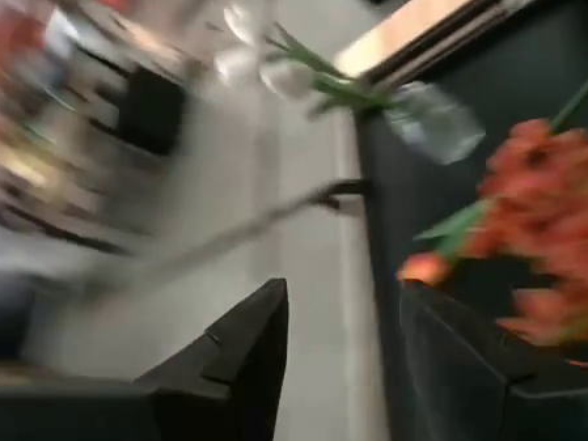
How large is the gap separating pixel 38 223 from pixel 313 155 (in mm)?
2502

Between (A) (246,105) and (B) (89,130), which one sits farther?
(B) (89,130)

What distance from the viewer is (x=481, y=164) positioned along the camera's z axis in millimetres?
539

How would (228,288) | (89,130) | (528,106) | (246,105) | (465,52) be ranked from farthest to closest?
1. (89,130)
2. (246,105)
3. (228,288)
4. (465,52)
5. (528,106)

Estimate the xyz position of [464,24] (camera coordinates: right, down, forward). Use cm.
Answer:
(25.1, -29.0, 61.7)

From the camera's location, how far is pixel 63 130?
3269 mm

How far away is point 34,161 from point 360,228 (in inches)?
130.47

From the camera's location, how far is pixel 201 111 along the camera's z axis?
357.9 cm

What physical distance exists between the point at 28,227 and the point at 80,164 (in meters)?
0.707

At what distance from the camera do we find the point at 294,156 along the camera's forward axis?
2382mm

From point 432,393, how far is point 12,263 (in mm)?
4611

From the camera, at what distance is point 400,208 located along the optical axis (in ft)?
2.035

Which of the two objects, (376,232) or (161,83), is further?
(161,83)

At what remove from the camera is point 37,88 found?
3575 mm

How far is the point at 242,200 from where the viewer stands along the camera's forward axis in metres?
2.657

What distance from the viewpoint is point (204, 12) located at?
4.199m

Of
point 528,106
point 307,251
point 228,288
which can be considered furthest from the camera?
point 228,288

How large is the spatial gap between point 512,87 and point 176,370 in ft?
1.952

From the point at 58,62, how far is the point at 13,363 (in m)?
2.600

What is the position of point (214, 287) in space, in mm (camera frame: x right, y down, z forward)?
(-485, 408, 2604)

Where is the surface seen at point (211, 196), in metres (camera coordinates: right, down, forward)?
(-0.571, -0.163, 2.986)

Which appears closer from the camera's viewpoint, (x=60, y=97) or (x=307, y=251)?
(x=307, y=251)

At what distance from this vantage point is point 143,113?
3345 millimetres
